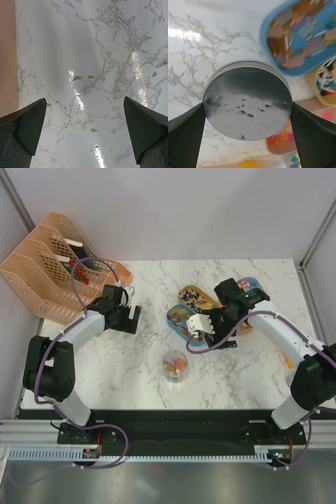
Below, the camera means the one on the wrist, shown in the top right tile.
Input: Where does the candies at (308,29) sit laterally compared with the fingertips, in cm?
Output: 10 cm right
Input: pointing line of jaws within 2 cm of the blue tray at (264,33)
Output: No
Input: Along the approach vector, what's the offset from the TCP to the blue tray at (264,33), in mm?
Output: 104 mm
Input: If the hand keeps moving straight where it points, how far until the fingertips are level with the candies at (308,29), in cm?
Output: 14 cm
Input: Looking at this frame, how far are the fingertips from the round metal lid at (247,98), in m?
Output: 0.02 m
